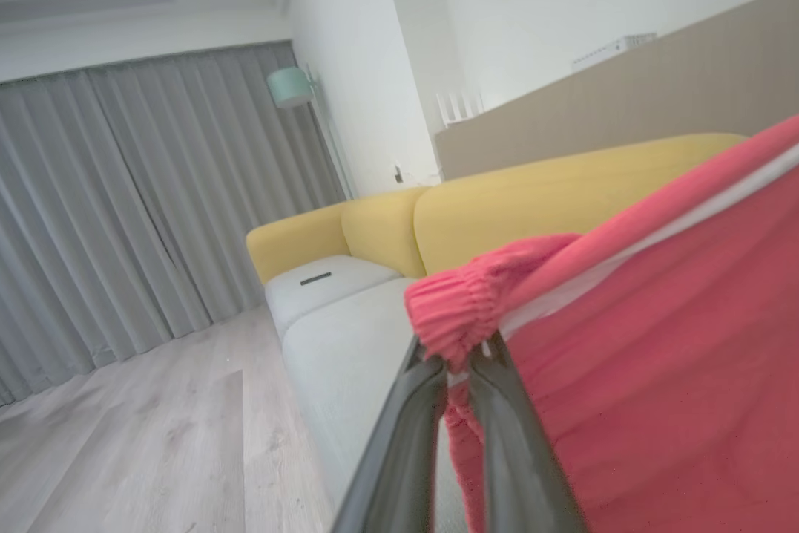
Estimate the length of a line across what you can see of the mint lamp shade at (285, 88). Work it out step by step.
Actual size ~ 32.1 cm
Edge pixels: (270, 93), (313, 81)
Apparent size = sqrt((313 - 270)**2 + (93 - 81)**2) = 45 px
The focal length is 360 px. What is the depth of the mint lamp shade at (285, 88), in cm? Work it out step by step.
Distance = focal length * actual size / apparent size = 360 * 32.1 / 45 = 256.8 cm
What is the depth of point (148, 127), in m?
2.641
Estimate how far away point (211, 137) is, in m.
2.851
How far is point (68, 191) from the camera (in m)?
2.442
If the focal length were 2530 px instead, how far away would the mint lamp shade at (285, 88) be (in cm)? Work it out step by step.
Distance = focal length * actual size / apparent size = 2530 * 32.1 / 45 = 1804.7 cm
